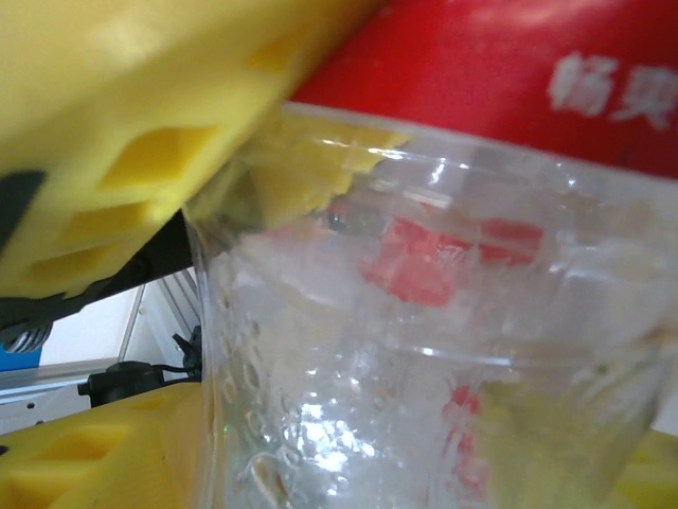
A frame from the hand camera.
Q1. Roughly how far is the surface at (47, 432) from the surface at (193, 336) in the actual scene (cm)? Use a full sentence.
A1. The surface at (47, 432) and the surface at (193, 336) sit about 50.7 cm from each other.

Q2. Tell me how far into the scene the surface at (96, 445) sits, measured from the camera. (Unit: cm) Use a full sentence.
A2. The z-distance from the camera to the surface at (96, 445) is 7.3 cm.

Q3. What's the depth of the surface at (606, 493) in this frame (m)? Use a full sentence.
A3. The camera sees the surface at (606, 493) at a depth of 0.055 m.

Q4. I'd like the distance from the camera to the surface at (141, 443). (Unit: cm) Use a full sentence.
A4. From where the picture was taken, the surface at (141, 443) is about 6.5 cm away.

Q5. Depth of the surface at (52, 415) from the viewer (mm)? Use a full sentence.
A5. Looking through the camera, the surface at (52, 415) is about 351 mm away.

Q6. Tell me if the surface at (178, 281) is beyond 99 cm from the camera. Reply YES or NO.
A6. NO.

